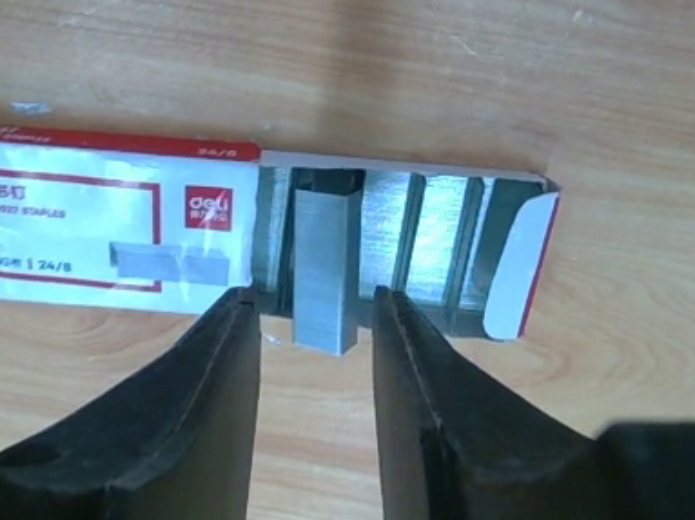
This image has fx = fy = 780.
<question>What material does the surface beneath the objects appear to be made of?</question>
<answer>Wood, or a wood-effect laminate</answer>
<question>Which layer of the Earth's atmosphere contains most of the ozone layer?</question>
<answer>The stratosphere</answer>
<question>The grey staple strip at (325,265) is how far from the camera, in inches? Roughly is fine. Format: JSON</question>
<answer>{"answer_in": 7}</answer>
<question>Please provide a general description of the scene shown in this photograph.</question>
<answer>An opened white-and-red Deli box of staples lies on a wooden surface, with silvery blocks of staples visible inside it. One block protrudes from the open side of the box. The two dark fingers of a gripper extend from the bottom of the view towards the box.</answer>
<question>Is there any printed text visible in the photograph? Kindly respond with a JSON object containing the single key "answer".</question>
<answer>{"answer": "yes"}</answer>
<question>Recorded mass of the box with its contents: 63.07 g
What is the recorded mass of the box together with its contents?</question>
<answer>The recorded mass of the box with its contents is 63.07 g.</answer>
